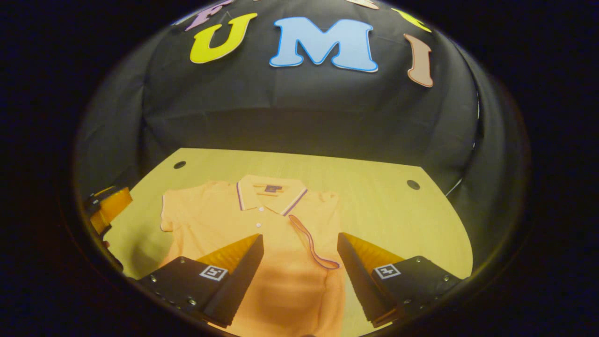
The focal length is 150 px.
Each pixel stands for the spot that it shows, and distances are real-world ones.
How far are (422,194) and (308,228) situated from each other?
1.282ft

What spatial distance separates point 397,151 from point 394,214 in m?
0.316

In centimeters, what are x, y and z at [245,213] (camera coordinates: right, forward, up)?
(-11.3, 28.8, -9.7)

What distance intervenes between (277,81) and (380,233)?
544 millimetres

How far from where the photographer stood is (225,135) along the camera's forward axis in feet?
1.617

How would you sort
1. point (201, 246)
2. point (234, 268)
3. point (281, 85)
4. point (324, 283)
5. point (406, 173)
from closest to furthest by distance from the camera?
point (234, 268)
point (324, 283)
point (201, 246)
point (281, 85)
point (406, 173)

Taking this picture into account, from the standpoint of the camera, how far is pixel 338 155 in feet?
1.692

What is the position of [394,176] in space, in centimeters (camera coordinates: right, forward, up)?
(31.5, 42.7, -1.5)

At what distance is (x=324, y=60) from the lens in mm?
334

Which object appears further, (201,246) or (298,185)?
(298,185)

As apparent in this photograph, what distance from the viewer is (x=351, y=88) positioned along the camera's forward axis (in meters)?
0.380

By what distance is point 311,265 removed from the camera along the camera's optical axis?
0.669 ft

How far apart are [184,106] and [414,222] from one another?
89.7cm

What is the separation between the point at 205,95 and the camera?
0.408 m

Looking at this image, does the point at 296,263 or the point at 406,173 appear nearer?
the point at 296,263

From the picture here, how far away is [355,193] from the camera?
0.360 m

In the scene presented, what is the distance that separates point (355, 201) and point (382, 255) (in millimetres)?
259

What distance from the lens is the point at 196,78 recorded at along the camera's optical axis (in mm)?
363

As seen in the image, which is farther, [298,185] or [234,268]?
[298,185]

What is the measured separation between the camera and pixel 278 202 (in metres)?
0.314

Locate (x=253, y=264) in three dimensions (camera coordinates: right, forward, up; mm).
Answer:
(-41, 103, -92)

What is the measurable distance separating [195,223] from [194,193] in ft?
0.360

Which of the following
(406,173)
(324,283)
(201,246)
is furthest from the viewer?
(406,173)
